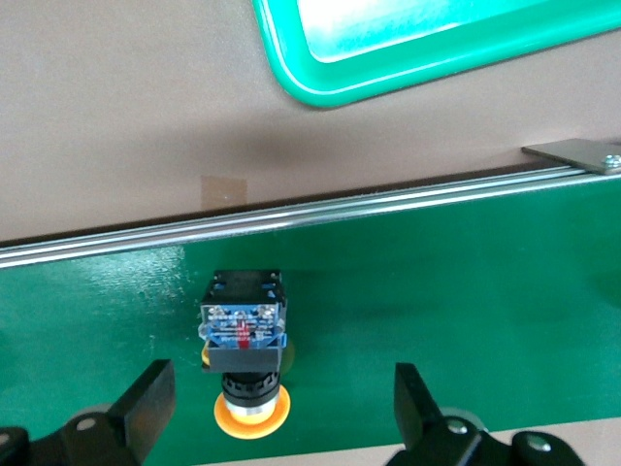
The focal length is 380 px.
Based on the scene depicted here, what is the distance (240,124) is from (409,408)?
17.7 cm

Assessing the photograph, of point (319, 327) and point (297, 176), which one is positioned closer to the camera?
point (319, 327)

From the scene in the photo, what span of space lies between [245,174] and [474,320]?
15.7 cm

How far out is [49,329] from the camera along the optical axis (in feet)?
0.649

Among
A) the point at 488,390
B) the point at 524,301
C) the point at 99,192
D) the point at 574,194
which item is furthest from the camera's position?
the point at 99,192

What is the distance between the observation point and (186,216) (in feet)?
0.814

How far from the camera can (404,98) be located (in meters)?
0.219

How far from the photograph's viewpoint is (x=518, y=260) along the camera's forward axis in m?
0.180

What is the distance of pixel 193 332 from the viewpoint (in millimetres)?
197

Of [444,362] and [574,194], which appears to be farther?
[444,362]

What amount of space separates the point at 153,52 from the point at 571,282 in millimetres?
253

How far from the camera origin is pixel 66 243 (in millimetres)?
198

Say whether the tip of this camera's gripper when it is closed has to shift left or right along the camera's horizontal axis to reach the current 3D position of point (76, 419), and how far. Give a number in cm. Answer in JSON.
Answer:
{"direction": "left", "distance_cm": 5.7}

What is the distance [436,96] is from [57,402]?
0.283m

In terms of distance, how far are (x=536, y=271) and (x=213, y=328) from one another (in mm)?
153

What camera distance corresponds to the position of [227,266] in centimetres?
18.2

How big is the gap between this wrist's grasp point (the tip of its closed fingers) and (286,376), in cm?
4.7

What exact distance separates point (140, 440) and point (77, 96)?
0.198 m

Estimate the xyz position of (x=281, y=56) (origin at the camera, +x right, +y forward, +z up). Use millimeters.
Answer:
(-16, 188, 89)

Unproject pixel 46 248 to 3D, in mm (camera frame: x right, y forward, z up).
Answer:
(-141, 196, -7)

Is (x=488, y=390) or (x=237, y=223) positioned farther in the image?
(x=488, y=390)

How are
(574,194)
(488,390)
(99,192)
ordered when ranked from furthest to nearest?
(99,192) > (488,390) > (574,194)

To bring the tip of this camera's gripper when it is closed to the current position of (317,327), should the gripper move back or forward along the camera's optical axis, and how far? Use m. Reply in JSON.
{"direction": "forward", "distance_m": 0.031}

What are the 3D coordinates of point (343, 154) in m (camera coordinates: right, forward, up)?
(0.018, 0.232, 0.049)

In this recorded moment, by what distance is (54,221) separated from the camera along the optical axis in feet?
0.823

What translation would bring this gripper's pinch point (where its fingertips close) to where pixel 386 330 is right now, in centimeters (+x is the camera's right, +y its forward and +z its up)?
(4.9, 3.1, 1.0)

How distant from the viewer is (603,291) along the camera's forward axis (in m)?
0.186
